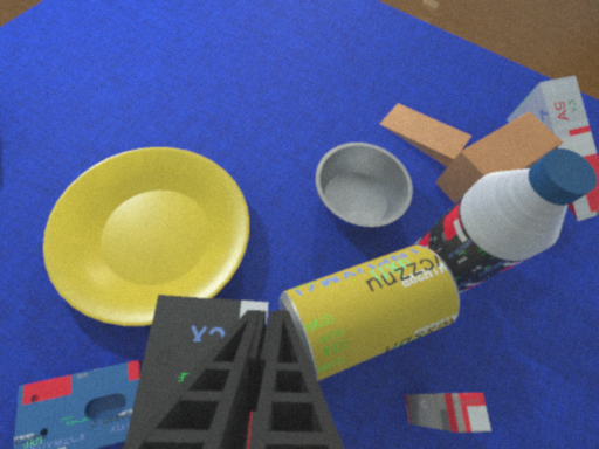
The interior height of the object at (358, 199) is 1.2 inches.
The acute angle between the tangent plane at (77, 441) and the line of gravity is 90 deg.
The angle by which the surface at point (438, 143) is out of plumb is 80 deg.
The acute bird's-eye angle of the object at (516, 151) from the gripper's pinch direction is 35 deg.
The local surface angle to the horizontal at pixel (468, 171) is 90 deg.
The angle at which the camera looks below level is 64 deg.
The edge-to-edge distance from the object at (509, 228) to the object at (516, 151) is 1.2 inches.
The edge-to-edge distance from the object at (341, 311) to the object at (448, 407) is 1.4 inches.
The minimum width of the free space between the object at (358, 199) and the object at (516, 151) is 1.8 inches.
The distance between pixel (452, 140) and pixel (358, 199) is 5.1 inches.
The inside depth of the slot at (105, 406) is 0.3 inches.
